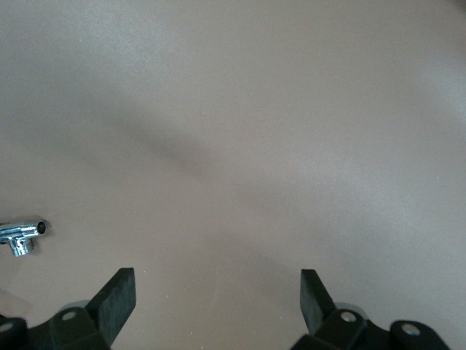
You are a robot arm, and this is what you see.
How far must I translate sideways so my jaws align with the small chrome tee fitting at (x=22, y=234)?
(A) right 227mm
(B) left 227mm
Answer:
B
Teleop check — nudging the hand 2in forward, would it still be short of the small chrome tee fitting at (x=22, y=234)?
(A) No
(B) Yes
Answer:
B
